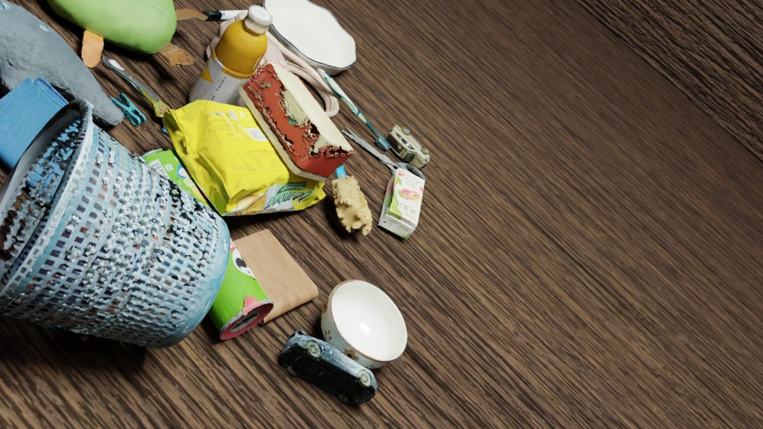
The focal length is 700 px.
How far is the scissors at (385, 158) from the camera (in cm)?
122.8
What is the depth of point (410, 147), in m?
1.237
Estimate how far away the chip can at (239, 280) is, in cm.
83.2
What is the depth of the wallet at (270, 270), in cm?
89.1
